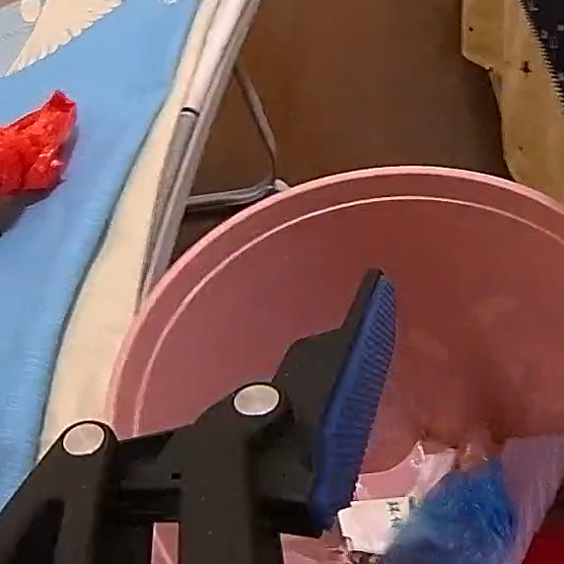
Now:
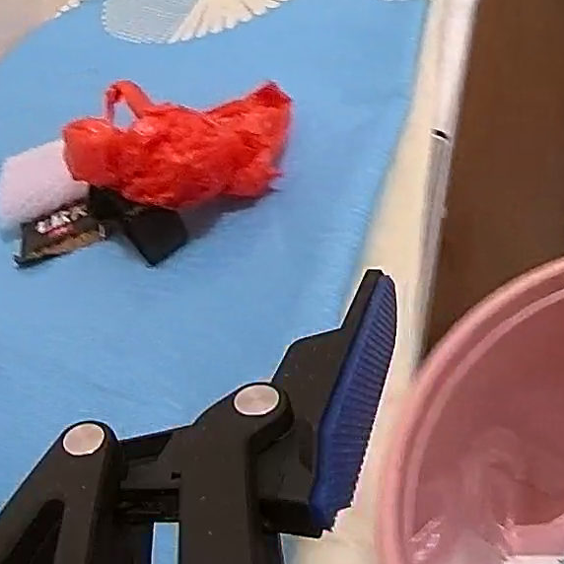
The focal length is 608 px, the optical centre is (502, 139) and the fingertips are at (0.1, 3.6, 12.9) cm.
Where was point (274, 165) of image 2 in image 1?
[57, 158]
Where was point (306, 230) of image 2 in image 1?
[73, 207]
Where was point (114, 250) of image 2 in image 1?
out of view
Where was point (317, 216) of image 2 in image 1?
[82, 195]
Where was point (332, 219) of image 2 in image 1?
[89, 195]
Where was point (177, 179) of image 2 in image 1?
out of view
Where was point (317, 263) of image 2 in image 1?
[73, 231]
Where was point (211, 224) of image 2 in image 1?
[17, 216]
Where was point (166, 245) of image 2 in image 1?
out of view
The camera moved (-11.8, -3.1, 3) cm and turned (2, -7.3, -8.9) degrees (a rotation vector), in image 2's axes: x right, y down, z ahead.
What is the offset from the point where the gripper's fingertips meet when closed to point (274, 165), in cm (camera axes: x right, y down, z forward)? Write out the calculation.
Match in image 1: (57, 158)
Lens distortion: too large to triangulate
Depth ≈ 33.4 cm
Right of the camera ≈ -13.2 cm
Down from the camera ≈ 1.5 cm
From the fingertips = (right, down, depth) - fingertips = (-13.2, 1.5, 33.4) - (0.1, 3.6, 12.9) = (-13.3, -2.1, 20.5) cm
Is that point where the fingertips would close? no
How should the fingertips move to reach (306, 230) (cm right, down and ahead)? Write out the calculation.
Match in image 1: (73, 207)
Lens distortion: too large to triangulate
Depth ≈ 28.6 cm
Right of the camera ≈ -9.7 cm
Down from the camera ≈ 4.5 cm
From the fingertips = (right, down, depth) - fingertips = (-9.7, 4.5, 28.6) - (0.1, 3.6, 12.9) = (-9.8, 0.9, 15.7) cm
Is that point where the fingertips would close? no
